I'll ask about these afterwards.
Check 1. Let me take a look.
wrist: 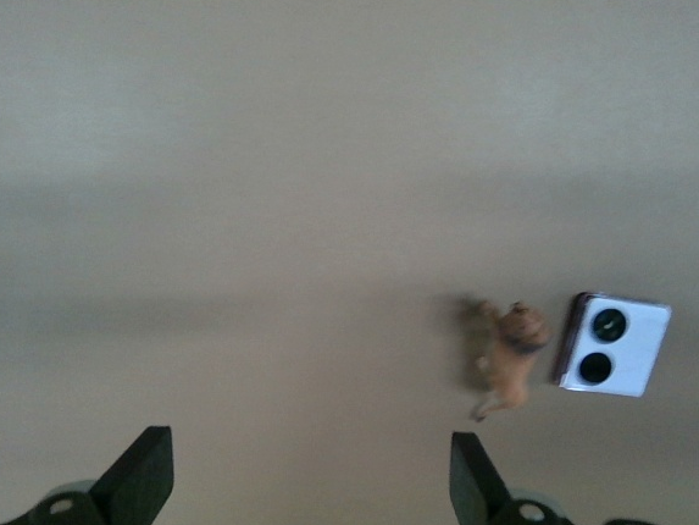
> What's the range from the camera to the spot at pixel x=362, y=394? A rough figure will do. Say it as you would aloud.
Forty-two centimetres
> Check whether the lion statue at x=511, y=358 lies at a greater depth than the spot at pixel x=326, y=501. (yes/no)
No
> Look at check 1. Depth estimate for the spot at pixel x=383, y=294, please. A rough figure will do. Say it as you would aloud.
Forty centimetres
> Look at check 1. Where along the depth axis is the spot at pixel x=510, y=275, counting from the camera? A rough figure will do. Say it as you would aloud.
Forty centimetres
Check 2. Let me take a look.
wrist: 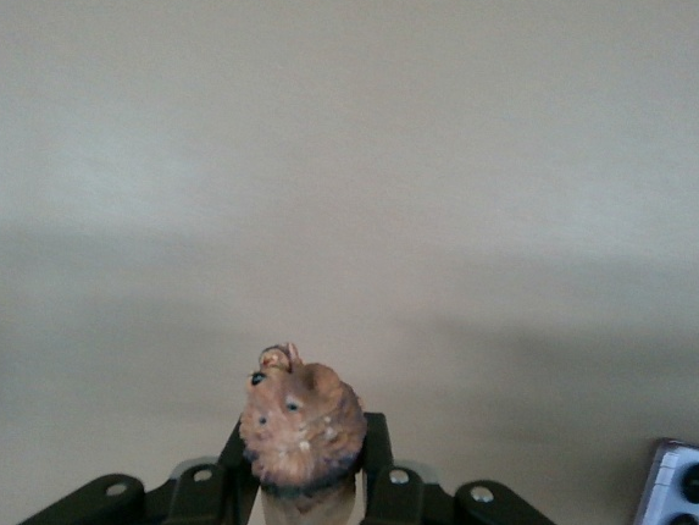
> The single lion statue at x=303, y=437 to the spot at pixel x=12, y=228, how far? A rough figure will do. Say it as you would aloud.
Thirty-four centimetres
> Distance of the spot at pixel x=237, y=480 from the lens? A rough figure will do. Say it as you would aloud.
Twelve centimetres
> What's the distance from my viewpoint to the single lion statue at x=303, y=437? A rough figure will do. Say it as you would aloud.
Eleven centimetres
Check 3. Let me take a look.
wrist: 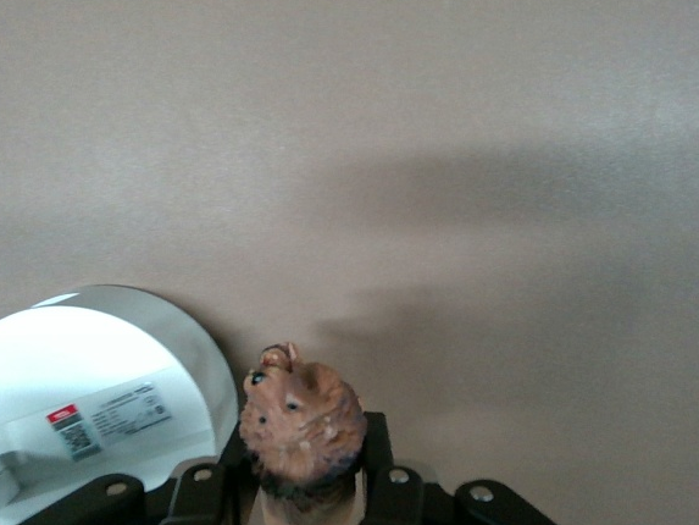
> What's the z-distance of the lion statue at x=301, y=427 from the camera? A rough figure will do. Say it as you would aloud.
Eleven centimetres
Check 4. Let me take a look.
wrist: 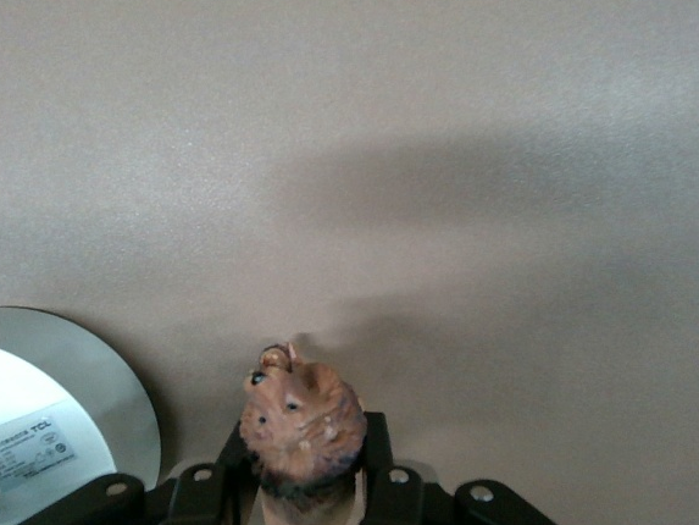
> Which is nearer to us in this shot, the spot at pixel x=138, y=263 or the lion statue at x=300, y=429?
The lion statue at x=300, y=429
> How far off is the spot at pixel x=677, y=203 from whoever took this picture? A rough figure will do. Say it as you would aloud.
Eighteen centimetres
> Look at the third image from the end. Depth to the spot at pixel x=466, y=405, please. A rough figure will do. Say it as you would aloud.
Thirty-five centimetres
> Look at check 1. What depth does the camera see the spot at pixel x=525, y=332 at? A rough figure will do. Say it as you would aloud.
Thirty-three centimetres
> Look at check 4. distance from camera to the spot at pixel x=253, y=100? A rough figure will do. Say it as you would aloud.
Eighteen centimetres
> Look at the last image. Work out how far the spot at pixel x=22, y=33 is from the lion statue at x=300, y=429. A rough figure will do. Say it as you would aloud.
Seventeen centimetres
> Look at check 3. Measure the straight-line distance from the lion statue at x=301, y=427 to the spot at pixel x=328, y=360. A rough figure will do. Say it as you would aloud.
Eleven centimetres
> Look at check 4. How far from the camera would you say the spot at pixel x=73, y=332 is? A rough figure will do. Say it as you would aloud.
Eighteen centimetres
